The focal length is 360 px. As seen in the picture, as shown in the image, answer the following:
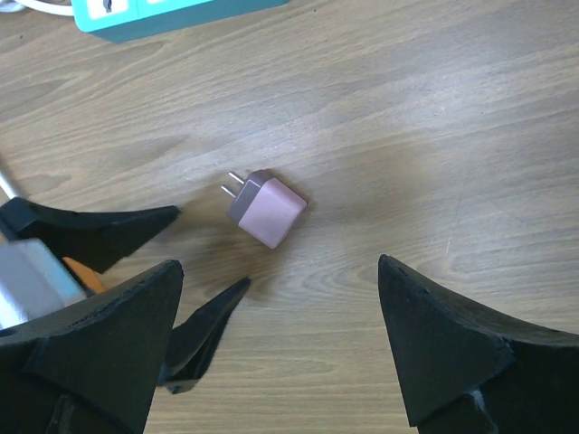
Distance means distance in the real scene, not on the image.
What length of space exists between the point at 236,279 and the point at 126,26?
0.691 feet

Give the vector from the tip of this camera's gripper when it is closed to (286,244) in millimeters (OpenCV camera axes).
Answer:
(1, 1, 136)

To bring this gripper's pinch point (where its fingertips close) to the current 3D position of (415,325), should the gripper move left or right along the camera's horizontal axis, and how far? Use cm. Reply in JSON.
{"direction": "right", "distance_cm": 4.1}

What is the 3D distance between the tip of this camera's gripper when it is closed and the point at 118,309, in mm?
68

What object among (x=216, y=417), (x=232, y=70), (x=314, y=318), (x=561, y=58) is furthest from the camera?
(x=216, y=417)

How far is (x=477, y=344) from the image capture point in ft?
0.229

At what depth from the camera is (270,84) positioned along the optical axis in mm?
260

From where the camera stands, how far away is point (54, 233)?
0.209m

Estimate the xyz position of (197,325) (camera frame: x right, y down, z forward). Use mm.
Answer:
(-56, 64, 215)

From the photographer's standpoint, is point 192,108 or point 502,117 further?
point 192,108

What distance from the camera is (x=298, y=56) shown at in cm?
25.1

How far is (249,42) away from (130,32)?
0.301 ft

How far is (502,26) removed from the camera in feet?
0.700

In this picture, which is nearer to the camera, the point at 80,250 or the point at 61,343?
the point at 61,343

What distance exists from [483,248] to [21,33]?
418mm

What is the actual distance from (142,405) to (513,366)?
0.343 feet

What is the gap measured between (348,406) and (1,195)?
39.6cm

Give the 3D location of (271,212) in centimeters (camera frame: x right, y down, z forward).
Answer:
(-1.4, -0.5, 25.3)

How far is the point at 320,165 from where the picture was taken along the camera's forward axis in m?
0.263

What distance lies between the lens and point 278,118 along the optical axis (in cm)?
26.4

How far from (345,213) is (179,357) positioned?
0.149 metres

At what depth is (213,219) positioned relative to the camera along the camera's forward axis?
29.8cm

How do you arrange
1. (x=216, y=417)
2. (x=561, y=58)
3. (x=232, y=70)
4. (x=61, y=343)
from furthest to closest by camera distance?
(x=216, y=417), (x=232, y=70), (x=561, y=58), (x=61, y=343)

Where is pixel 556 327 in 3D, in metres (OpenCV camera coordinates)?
(0.182, 0.074, 0.242)

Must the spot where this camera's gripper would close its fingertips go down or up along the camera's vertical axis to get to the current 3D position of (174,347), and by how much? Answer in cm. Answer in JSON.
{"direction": "down", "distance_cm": 4.8}

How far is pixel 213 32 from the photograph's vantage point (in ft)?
0.865

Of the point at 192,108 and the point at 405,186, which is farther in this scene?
the point at 192,108
